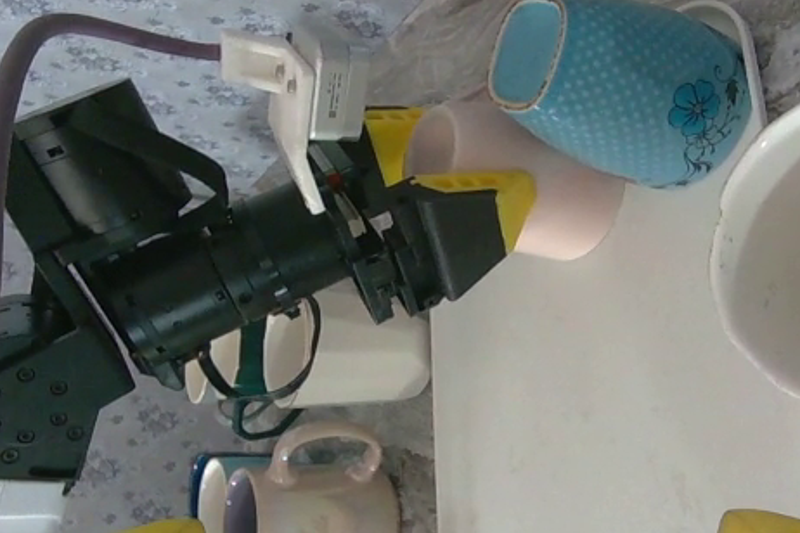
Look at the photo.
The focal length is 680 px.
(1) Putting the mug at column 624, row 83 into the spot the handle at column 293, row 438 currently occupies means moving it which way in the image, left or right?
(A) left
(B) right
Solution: A
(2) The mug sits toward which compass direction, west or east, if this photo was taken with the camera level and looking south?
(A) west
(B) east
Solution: A
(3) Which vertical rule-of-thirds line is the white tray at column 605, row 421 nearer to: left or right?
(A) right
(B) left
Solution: A
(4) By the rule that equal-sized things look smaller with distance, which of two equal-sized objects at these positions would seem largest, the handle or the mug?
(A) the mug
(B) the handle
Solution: A
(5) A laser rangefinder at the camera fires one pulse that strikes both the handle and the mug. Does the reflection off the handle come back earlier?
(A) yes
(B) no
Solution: B
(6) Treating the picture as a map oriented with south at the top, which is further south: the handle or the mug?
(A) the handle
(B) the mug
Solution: B
